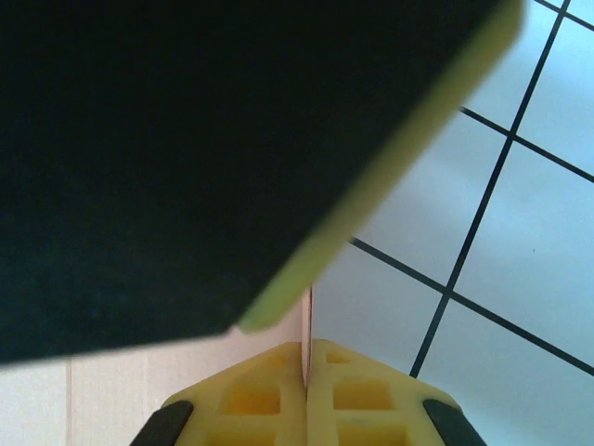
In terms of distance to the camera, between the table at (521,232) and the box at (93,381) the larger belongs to the table.
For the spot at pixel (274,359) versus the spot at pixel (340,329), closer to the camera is the spot at pixel (274,359).
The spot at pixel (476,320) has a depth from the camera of 0.182 m.
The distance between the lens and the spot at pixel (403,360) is 0.174 m.
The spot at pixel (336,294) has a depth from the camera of 0.178 m.
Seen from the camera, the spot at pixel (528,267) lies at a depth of 0.191 m.
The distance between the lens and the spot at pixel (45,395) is 0.155 m.
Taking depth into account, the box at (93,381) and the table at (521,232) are 0.222 m apart.
